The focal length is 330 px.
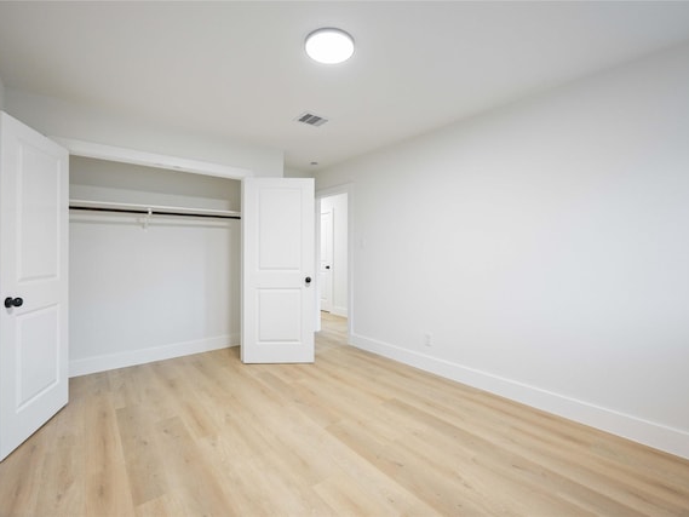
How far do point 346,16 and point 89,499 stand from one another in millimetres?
2811

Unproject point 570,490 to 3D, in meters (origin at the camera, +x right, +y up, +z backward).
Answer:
(1.17, -1.21, -1.72)

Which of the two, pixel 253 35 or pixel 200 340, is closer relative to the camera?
pixel 253 35

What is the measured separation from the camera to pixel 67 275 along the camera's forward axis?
2.52 m

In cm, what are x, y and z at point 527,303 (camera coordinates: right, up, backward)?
(151, -37, -274)

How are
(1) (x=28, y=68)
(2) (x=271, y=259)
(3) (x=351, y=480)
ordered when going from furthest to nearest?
(2) (x=271, y=259)
(1) (x=28, y=68)
(3) (x=351, y=480)

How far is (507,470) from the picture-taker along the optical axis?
188cm

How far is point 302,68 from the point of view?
228cm

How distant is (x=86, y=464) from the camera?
6.03 ft

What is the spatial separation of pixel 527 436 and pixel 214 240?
369cm

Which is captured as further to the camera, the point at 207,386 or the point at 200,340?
the point at 200,340

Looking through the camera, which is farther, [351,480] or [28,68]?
[28,68]

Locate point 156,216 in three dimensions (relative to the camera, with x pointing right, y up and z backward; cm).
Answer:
(-210, 47, -362)

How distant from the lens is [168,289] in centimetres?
375

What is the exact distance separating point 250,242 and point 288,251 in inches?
17.3

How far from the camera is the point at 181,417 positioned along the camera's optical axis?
2.40 m

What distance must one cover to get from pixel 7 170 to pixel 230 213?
2.16 metres

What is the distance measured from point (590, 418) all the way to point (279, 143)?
151 inches

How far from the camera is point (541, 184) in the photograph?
2.65 metres

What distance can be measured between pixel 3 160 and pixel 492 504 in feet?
10.7

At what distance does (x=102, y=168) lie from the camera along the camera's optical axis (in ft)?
11.1

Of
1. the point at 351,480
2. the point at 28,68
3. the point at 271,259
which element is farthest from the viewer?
the point at 271,259

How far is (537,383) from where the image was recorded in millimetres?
2674
